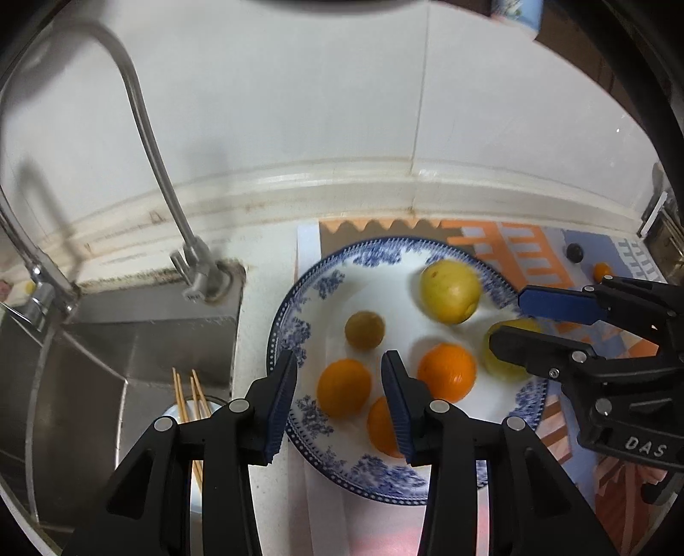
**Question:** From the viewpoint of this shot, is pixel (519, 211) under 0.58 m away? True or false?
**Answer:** true

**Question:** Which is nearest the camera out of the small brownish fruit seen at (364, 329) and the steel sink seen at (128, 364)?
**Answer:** the small brownish fruit

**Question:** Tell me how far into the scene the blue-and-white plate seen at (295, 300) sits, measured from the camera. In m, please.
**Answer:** 0.201 m

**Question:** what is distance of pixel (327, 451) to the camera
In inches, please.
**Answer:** 5.3 in

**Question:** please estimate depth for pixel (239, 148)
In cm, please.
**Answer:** 22.5 cm

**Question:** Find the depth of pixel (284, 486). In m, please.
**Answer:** 0.129 m

